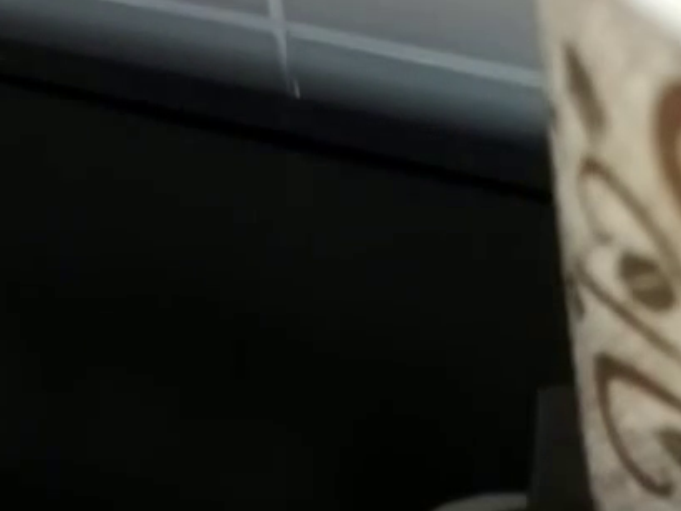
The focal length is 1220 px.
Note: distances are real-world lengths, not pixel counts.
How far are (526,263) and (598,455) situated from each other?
33.5 centimetres

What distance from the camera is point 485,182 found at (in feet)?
1.566

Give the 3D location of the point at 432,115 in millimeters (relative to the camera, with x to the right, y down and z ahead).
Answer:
(40, -60, 526)

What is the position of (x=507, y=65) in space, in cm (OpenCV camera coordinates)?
(6.8, -7.8, 49.8)

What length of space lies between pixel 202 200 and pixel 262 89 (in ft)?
0.212

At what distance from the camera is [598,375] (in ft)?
0.337

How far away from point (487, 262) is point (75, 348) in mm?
142

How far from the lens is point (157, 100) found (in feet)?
1.721

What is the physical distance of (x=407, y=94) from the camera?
1.723 feet

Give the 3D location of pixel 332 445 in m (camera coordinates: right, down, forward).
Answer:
(-0.002, 0.059, 0.384)

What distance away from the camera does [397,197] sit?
478 millimetres

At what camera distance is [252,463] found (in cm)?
38.1

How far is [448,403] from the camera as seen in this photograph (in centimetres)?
39.3

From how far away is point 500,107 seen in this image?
50.9 centimetres

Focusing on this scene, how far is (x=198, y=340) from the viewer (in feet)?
1.391
